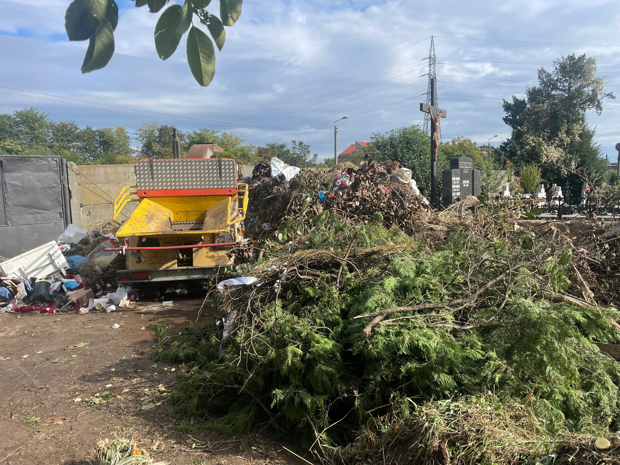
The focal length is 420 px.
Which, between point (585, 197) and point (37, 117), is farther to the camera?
point (37, 117)

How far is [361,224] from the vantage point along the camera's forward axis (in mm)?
5898

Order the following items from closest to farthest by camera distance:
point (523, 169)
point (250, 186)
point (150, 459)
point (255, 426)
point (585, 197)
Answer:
1. point (150, 459)
2. point (255, 426)
3. point (250, 186)
4. point (585, 197)
5. point (523, 169)

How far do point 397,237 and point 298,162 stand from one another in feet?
47.5

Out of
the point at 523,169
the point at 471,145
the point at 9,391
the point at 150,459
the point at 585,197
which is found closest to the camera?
the point at 150,459

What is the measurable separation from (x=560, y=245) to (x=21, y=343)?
6.76 metres

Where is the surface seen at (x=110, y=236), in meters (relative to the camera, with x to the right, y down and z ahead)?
(-5.08, 0.10, 10.72)

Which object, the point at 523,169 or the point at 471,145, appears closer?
the point at 523,169

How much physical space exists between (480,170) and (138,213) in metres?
14.4

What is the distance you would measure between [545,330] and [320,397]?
1604 mm

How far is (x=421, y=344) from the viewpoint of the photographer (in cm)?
284

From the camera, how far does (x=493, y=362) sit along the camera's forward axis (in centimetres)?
281

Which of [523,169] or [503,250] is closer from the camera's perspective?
[503,250]

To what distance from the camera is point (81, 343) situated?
539cm

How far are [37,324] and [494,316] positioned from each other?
6.42 metres

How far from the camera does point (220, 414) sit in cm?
356

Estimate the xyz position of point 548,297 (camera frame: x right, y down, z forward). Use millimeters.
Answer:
(2117, 579, 3744)

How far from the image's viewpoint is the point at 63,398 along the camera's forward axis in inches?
152

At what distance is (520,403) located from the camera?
105 inches

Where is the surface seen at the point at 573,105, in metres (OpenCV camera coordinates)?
(20.08, -9.65, 32.12)

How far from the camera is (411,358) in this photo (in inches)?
115

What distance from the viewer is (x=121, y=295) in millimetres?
7285

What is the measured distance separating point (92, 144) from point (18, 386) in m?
49.3
